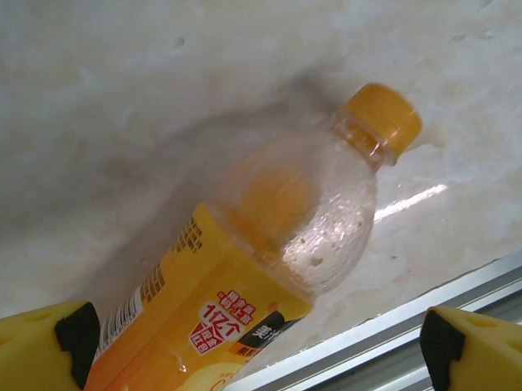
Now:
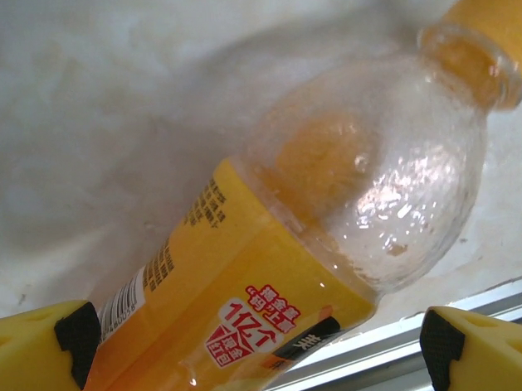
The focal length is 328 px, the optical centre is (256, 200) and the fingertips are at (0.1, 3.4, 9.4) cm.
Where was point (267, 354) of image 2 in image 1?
[234, 341]
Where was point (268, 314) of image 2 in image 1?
[233, 311]
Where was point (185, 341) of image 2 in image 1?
[174, 336]
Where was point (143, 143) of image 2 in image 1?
[139, 198]
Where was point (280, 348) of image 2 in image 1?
[243, 337]
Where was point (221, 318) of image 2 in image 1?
[201, 316]
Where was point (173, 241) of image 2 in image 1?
[164, 264]
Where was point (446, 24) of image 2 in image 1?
[345, 113]
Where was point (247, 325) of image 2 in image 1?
[219, 320]
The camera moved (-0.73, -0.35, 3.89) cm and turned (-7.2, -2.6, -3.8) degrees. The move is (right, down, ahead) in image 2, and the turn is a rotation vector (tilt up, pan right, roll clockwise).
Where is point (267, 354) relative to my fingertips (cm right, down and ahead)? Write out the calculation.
Same point in image 1: (234, 341)
Lens distortion: small
Corrected for the turn = (234, 341) rotated by (7.2, 2.6, 3.8) degrees = (242, 293)
Shift in y = 293 - 354 = -61 px
Pixels from centre = 293 - 200 = 93 px
Depth = (focal length * move down - pixels from centre * move ahead) / shift = (328 * (-0.35) - 93 * 3.89) / (-61) = (-114.8 - 361.77) / (-61) = -476.57 / (-61) = 7.8 cm
Right of the camera = (x - centre x) * depth / focal length = (267 - 256) * 7.8 / 328 = 0.3 cm
Down from the camera = (y - centre y) * depth / focal length = (354 - 200) * 7.8 / 328 = 3.7 cm
Offset = (right, down, depth) - fingertips = (0.3, 3.7, 7.8) - (0.1, 3.4, 9.4) = (0.2, 0.3, -1.6) cm
Is that point where the fingertips would close? yes
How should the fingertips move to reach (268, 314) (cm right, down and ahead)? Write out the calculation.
Same point in image 1: (233, 311)
Lens distortion: small
Corrected for the turn = (233, 311) rotated by (7.2, 2.6, 3.8) degrees = (243, 265)
Shift in y = 265 - 314 = -49 px
Pixels from centre = 265 - 200 = 65 px
Depth = (focal length * move down - pixels from centre * move ahead) / shift = (328 * (-0.35) - 65 * 3.89) / (-49) = (-114.8 - 252.85) / (-49) = -367.65 / (-49) = 7.5 cm
Right of the camera = (x - centre x) * depth / focal length = (268 - 256) * 7.5 / 328 = 0.3 cm
Down from the camera = (y - centre y) * depth / focal length = (314 - 200) * 7.5 / 328 = 2.6 cm
Offset = (right, down, depth) - fingertips = (0.3, 2.6, 7.5) - (0.1, 3.4, 9.4) = (0.2, -0.8, -1.9) cm
Is that point where the fingertips would close? maybe
